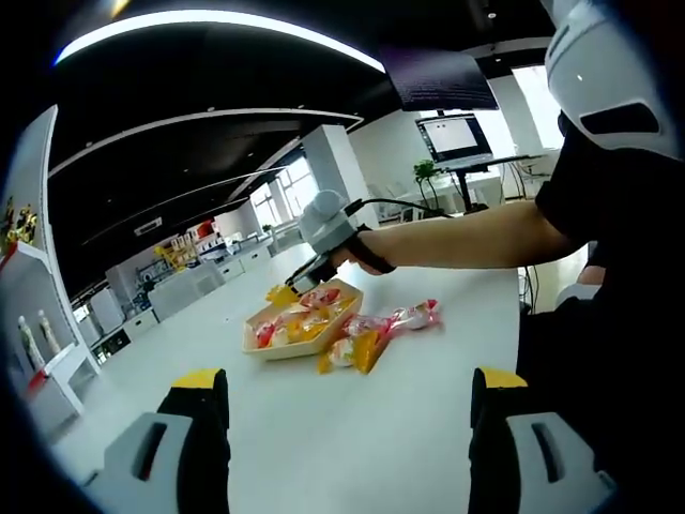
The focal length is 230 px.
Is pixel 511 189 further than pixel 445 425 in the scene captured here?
Yes

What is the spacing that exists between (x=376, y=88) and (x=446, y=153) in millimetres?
3633

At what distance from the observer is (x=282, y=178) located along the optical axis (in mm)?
5364

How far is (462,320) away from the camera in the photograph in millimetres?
235

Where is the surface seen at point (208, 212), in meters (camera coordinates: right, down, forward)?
(-4.148, -1.398, 5.597)

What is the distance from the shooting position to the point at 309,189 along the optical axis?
524.0 cm

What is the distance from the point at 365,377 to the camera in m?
0.21

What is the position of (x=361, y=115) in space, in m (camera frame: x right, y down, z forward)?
(0.268, -3.261, 4.324)

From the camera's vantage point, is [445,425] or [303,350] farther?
[303,350]

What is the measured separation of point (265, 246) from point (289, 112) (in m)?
2.32

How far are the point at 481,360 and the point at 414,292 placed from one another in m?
0.18

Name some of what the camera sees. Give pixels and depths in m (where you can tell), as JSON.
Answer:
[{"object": "shallow tan bowl", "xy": [280, 345]}, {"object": "monitor", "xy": [455, 134], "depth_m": 0.825}]

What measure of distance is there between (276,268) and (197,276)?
0.51 meters

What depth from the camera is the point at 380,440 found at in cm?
13.4

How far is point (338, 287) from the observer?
0.41 meters

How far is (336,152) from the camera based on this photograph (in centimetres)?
406.7

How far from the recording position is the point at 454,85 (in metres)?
0.70

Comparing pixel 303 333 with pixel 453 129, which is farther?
pixel 453 129
